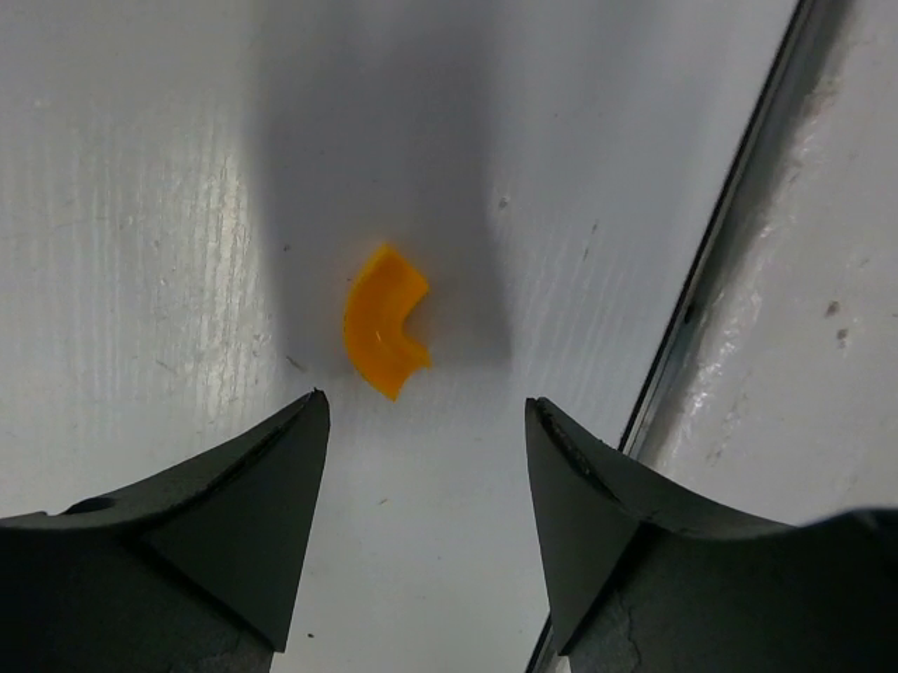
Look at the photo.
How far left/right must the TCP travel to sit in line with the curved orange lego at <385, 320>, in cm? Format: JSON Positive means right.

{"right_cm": -1.1}

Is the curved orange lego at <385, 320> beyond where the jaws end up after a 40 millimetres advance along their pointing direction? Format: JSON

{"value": false}

